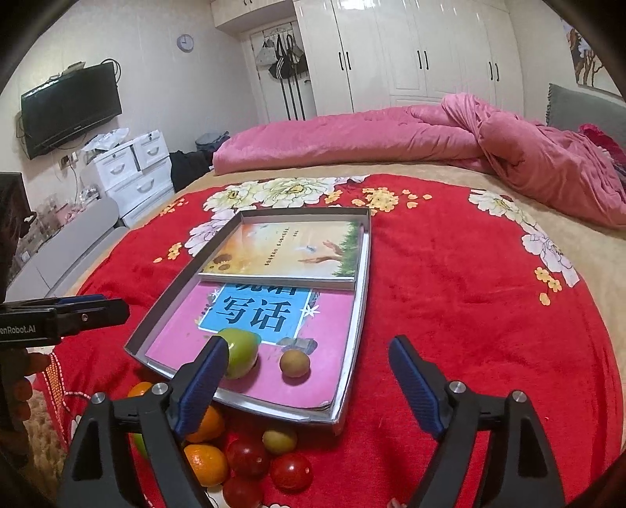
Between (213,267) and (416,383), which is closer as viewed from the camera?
(416,383)

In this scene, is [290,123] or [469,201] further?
[290,123]

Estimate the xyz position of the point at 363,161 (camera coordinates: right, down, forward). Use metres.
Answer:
(0.156, -0.331, 0.643)

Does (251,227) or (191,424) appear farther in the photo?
(251,227)

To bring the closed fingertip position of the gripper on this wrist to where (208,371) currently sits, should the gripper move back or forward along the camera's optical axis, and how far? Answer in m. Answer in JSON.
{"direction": "back", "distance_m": 0.044}

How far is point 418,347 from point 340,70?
2724 millimetres

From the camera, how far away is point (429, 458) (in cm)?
11.2

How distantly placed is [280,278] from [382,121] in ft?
2.27

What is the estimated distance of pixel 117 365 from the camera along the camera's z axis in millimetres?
203

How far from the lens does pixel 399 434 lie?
13.4cm

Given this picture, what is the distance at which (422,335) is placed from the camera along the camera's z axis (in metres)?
0.19

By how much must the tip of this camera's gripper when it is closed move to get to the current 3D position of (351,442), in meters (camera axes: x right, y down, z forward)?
(0.028, 0.084, 0.009)

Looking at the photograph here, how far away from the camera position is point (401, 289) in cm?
24.1

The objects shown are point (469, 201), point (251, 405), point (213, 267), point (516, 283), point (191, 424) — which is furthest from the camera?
point (469, 201)

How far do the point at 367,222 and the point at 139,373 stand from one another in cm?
36.1

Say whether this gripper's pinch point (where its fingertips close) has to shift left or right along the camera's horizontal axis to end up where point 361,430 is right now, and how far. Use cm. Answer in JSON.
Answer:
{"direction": "right", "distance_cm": 3.6}

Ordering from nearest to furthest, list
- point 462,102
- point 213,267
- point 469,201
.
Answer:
1. point 213,267
2. point 469,201
3. point 462,102

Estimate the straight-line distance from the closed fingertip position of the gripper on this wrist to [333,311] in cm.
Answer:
11.3

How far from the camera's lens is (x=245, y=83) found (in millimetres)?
2451

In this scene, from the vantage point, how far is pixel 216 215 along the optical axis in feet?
1.51

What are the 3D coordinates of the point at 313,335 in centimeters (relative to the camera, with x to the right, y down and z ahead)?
(0.3, 5.8, 22.0)

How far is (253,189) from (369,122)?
0.47 metres

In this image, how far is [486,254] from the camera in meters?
0.24

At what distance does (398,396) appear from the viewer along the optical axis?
0.515ft

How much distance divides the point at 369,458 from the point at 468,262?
0.24 meters

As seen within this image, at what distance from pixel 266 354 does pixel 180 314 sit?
134 mm

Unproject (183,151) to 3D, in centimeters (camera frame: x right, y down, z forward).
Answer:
(-120.7, -116.3, 183.2)
